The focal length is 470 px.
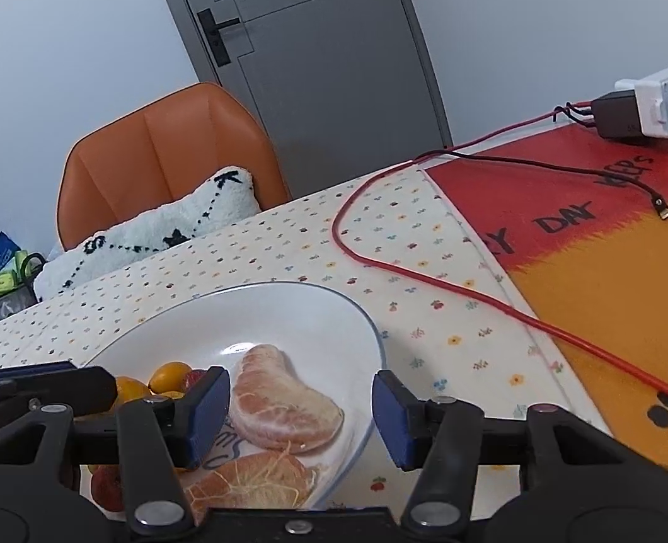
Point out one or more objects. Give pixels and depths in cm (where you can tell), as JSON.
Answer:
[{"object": "white plate", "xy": [286, 310], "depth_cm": 28.3}, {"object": "red cable", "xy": [475, 298]}]

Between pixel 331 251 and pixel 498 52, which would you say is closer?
pixel 331 251

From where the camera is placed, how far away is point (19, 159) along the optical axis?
1686 mm

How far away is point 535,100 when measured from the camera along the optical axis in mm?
1080

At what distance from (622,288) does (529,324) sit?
0.069 m

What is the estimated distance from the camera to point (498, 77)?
48.33 inches

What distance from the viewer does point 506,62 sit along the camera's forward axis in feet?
3.722

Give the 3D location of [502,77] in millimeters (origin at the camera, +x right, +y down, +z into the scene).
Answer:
(492, -551, 1210)

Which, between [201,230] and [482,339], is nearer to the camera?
[482,339]

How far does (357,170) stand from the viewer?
1947mm

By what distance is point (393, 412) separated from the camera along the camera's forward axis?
0.346 ft

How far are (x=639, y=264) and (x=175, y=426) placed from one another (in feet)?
0.927

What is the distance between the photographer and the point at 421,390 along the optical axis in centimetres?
23.1

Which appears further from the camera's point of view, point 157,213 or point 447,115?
point 447,115

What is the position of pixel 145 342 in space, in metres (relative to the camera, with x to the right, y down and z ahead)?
(-0.126, 0.048, 0.295)

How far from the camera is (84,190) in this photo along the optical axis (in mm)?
867

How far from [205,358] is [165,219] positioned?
2.047ft

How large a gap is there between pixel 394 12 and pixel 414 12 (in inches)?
3.17
